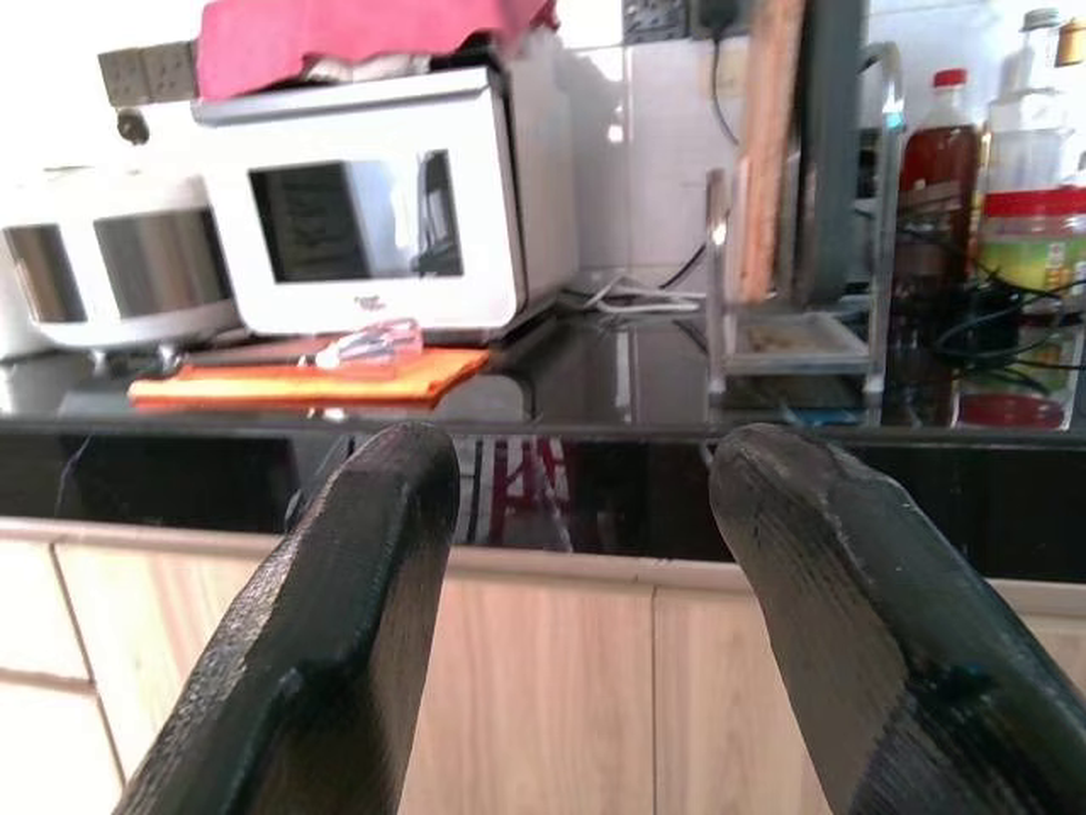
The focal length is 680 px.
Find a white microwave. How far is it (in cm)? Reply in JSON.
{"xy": [472, 140], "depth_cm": 59.8}
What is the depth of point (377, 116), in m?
0.603
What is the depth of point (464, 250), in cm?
63.5
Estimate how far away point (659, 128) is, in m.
0.883
